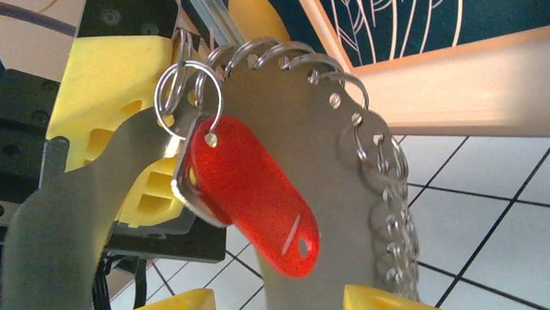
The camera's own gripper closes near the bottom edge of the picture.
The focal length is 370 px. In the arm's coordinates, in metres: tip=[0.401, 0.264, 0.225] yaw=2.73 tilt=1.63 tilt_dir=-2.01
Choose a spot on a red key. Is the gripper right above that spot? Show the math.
Red key: at (253, 194)
Going straight down, the gripper lands at: (279, 306)
Offset right in the image ≈ 0.009 m (as if seen from straight overhead; perspective puts the point's pixel left of the landing spot)
Offset up in the image ≈ 0.004 m
Image right, in the arm's axes = (cos(yaw), sin(yaw)) = (cos(2.73), sin(2.73)) = (-0.916, 0.400)
Image up, in the arm's axes = (-sin(yaw), cos(yaw)) = (-0.400, -0.916)
Move = offset right × image right + offset up × image up = 0.009 × (-0.916, 0.400) + 0.004 × (-0.400, -0.916) = (-0.010, 0.000) m
Target = tip + move = (0.401, 0.264) + (-0.010, 0.000) = (0.391, 0.264) m
Distance to move = √((-0.010)² + 0.000²) = 0.010 m
Lined up (within 0.02 m)? 0.010 < 0.02, so yes
